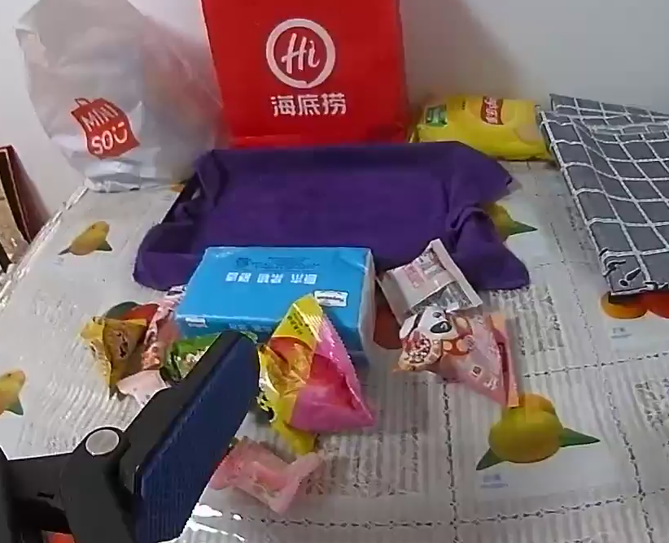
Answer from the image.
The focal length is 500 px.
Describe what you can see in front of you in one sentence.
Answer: A table with a fruit-patterned cover holds a blue pack, several colorful wrapped snacks and a purple cloth draped in a tray-like shape, with shopping bags standing behind them and part of my gripper in the foreground.
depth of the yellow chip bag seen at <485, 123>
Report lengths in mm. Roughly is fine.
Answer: 582 mm
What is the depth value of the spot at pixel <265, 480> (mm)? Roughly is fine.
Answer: 302 mm
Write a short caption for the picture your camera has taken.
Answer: Colorful snacks and a blue pack sit on a fruit-patterned table cover.
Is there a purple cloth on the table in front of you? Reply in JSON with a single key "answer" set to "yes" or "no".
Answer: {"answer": "yes"}
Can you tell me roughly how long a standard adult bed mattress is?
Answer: A standard adult mattress is roughly 1.9 to 2 metres long.
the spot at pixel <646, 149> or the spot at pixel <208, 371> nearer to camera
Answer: the spot at pixel <208, 371>
